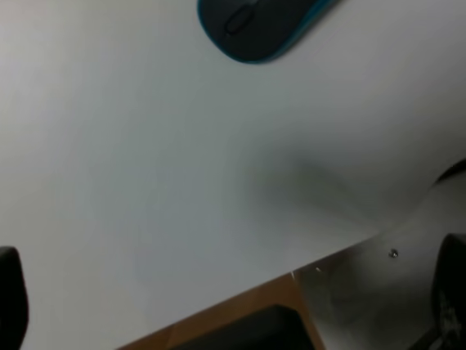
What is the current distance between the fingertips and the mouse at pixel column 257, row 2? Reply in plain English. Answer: Distance from the claw tips to the mouse at pixel column 257, row 2 is estimated at 18.7 cm.
